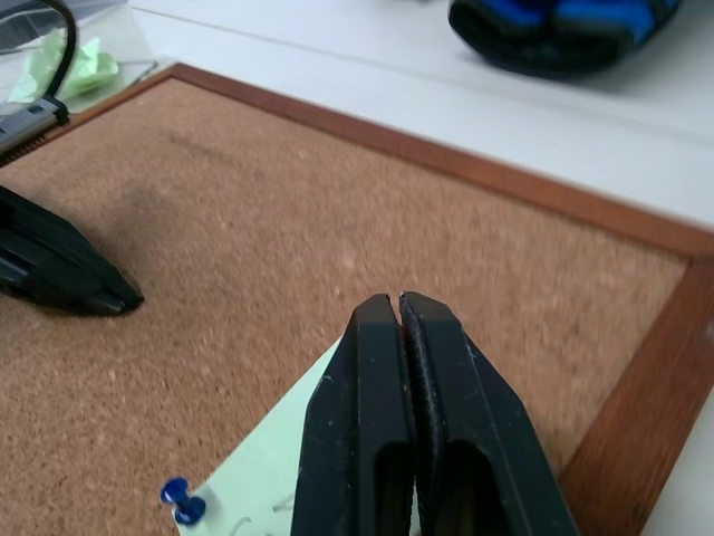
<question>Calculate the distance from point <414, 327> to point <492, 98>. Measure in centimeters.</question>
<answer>21.6</answer>
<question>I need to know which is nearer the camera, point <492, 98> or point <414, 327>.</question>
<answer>point <414, 327></answer>
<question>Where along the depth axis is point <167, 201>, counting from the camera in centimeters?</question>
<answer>22.0</answer>
